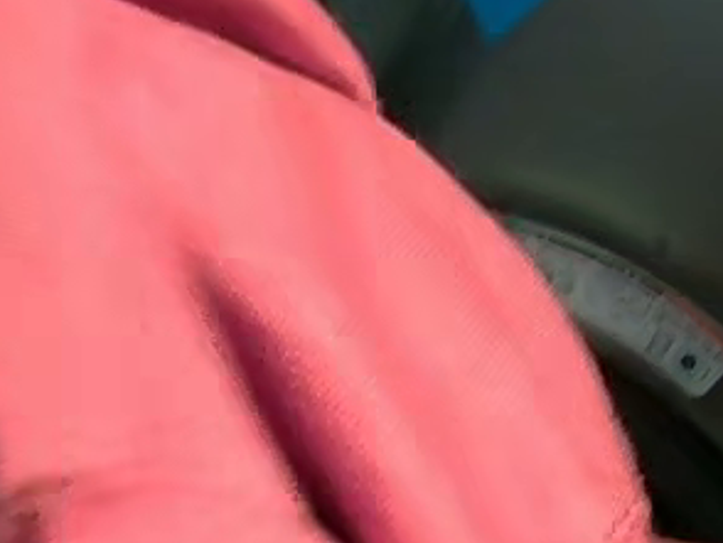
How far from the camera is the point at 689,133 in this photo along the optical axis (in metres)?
0.287

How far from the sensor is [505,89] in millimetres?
328

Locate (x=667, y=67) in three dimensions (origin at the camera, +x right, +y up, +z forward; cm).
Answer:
(9.0, 5.9, 29.0)

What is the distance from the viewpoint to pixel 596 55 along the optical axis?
0.999 ft

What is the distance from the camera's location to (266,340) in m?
0.081

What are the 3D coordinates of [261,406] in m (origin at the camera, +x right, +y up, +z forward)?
(-0.008, -0.012, 0.081)

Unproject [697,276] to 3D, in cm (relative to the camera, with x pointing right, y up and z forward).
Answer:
(10.1, -0.2, 29.1)

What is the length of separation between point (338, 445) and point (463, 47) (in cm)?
27.3

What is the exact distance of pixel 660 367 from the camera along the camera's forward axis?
0.304 metres

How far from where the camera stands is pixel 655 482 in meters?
0.310

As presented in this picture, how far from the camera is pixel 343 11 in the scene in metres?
0.366

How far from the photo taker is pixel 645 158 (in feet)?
0.977

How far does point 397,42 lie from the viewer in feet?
1.160
